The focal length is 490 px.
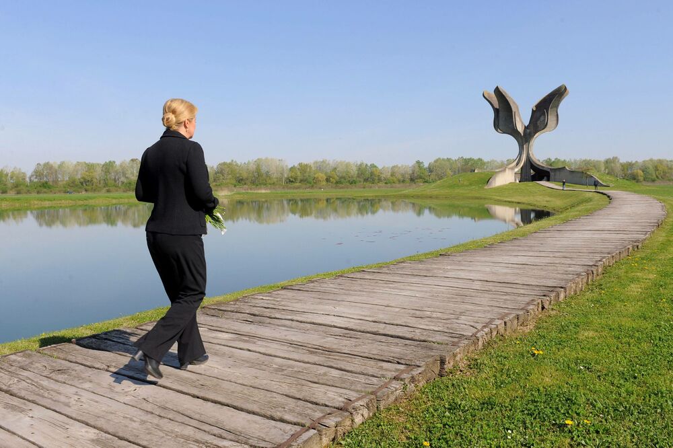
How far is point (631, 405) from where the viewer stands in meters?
3.50

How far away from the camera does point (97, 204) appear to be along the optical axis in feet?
219

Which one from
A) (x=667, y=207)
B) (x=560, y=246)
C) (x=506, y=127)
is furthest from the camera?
(x=506, y=127)

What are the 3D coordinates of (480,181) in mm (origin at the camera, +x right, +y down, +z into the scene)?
(18428, -5481, 63469)

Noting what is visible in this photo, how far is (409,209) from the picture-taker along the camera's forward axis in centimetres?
4175

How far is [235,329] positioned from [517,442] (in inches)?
121

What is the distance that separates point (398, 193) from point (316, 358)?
67.7m

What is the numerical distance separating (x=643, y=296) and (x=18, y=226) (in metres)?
38.3

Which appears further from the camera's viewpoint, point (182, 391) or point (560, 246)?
point (560, 246)

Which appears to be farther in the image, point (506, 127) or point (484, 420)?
point (506, 127)

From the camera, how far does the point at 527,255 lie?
10.2m

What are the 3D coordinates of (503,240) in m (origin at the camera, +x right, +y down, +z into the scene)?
(4.60, 0.46, 13.66)

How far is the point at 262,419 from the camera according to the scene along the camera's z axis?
3.09 m

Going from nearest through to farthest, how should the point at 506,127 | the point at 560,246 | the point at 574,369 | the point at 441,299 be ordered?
1. the point at 574,369
2. the point at 441,299
3. the point at 560,246
4. the point at 506,127

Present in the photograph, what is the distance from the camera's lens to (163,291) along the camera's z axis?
13.6 meters

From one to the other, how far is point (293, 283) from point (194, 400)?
5.11 metres

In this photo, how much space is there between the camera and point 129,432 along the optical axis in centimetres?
294

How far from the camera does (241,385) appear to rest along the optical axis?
11.9 feet

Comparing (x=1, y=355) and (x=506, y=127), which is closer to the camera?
(x=1, y=355)

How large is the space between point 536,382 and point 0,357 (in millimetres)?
4592

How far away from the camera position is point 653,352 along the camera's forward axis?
4582mm

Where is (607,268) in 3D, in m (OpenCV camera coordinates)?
(4.93, 0.81, 9.00)

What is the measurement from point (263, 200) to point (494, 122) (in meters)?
31.9
